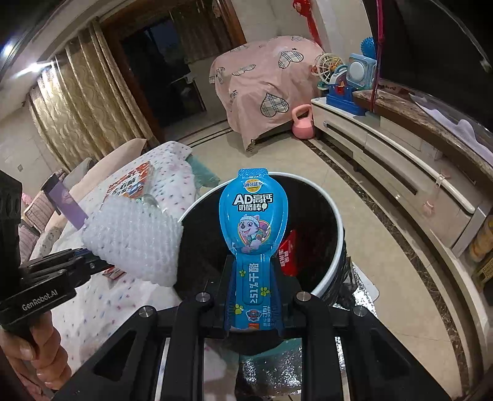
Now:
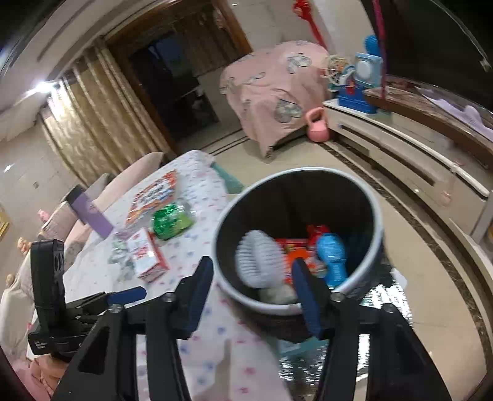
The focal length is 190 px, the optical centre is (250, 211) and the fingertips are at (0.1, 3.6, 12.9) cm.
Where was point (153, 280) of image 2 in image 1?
[116, 278]
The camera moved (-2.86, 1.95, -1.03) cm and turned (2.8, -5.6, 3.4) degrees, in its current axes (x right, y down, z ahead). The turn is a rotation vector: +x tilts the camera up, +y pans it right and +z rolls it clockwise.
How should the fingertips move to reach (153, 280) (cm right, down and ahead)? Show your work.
Same point in image 1: (116, 278)
Lens distortion: too large to triangulate
Depth ≈ 26.6 cm
Right of the camera ≈ -15.8 cm
Down from the camera ≈ 11.2 cm
From the fingertips = (right, down, depth) − fingertips = (-15.8, 11.2, 26.6) − (0.1, 3.6, 12.9) = (-15.9, 7.6, 13.7) cm
Is that point where the fingertips would close? no
